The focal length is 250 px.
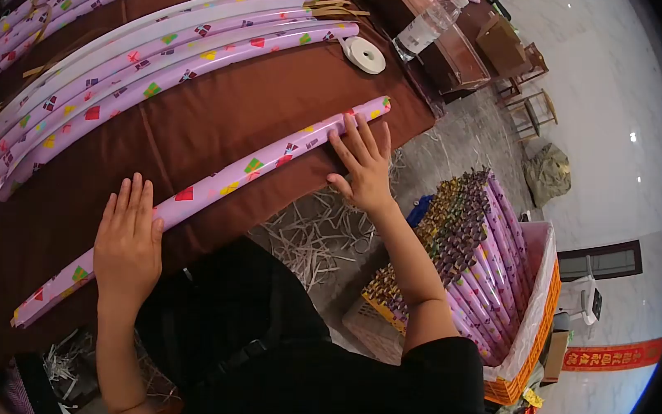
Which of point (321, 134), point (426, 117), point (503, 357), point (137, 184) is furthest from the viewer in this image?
point (503, 357)

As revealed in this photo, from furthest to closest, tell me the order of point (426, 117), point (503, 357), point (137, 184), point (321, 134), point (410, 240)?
point (503, 357)
point (426, 117)
point (410, 240)
point (321, 134)
point (137, 184)

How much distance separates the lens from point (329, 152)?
383 millimetres

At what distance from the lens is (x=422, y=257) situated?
0.394 meters

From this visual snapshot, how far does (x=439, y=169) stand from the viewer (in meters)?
1.657

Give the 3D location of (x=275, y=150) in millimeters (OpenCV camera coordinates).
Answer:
(-69, -71, 307)

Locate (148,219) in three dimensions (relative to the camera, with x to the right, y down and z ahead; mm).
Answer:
(-192, 15, 217)

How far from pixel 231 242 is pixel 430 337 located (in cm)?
27.6

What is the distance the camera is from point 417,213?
1.452m

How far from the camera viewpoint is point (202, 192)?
0.852 ft

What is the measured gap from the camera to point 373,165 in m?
0.374

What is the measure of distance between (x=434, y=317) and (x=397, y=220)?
16.8cm

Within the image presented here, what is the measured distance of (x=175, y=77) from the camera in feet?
0.839

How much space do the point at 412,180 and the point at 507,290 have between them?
981 millimetres

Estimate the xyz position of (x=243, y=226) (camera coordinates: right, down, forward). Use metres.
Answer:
(-0.111, 0.025, 0.307)

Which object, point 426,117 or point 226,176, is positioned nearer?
point 226,176

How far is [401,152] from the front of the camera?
149.4 cm

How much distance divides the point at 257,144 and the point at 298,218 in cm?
82.8

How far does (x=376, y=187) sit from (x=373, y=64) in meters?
0.248

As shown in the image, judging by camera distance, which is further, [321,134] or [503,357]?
[503,357]

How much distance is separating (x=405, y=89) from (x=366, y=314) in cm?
102.6

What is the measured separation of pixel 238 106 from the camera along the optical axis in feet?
1.046
